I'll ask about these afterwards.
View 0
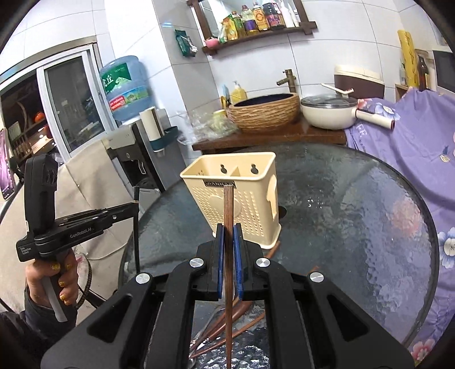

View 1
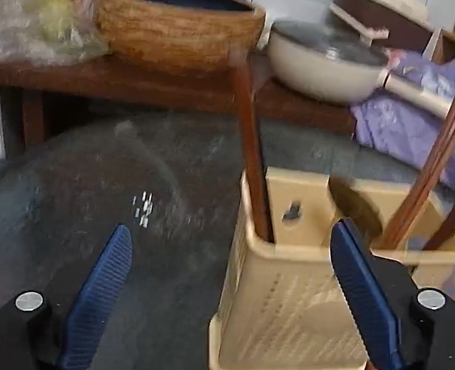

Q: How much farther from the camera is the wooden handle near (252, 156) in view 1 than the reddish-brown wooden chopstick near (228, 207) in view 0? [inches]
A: 3.6
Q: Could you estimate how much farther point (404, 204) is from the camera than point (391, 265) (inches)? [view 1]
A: 6.4
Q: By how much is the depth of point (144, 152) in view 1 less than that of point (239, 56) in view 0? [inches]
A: 16.9
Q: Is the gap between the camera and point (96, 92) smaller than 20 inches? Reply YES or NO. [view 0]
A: NO
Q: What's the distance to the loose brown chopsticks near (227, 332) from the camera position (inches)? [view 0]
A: 4.7
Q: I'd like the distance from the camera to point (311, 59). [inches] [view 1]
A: 28.7
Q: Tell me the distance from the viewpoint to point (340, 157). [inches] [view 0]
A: 18.5
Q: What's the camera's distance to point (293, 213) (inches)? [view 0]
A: 13.8
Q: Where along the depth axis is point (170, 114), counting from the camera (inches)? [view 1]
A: 24.9
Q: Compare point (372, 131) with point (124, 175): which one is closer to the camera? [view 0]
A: point (372, 131)
